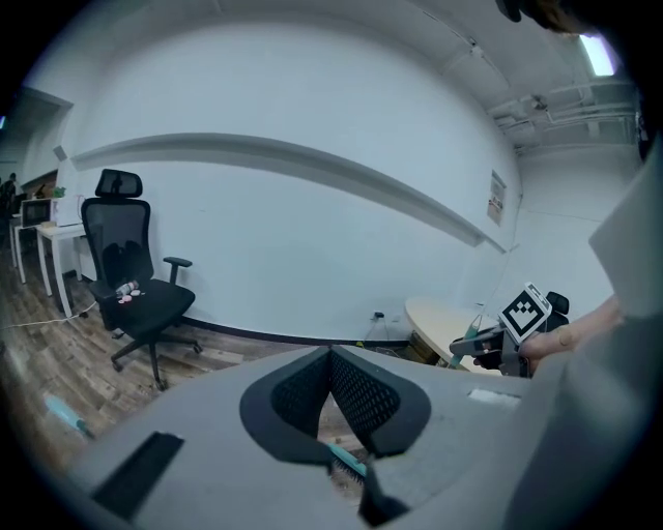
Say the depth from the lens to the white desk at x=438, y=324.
about 624 millimeters

